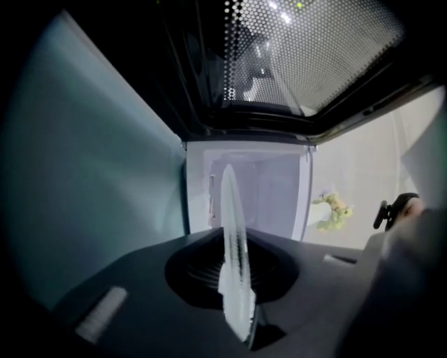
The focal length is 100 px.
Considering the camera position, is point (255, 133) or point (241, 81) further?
point (255, 133)

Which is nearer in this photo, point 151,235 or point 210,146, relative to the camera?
point 151,235

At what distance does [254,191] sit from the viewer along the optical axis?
43.0cm

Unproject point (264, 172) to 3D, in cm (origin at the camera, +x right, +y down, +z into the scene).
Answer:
(13.6, -1.9, 36.1)

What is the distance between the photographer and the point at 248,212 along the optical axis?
1.442 feet

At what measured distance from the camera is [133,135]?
64 mm

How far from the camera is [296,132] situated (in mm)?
117

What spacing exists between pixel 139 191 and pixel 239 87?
12.6 centimetres

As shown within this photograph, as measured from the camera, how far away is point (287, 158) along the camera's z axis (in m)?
0.211

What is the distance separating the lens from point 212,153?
0.555 ft

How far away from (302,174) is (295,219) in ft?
0.300

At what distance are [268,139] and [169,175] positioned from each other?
0.152 metres

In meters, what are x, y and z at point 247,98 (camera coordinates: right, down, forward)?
(0.020, -0.077, 0.087)

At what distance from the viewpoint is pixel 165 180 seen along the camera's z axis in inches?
4.81

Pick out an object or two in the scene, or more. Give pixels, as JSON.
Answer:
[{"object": "plate", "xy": [230, 211]}]

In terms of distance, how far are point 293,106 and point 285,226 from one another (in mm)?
240

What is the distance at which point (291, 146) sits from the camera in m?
0.167

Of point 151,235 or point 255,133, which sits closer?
point 151,235
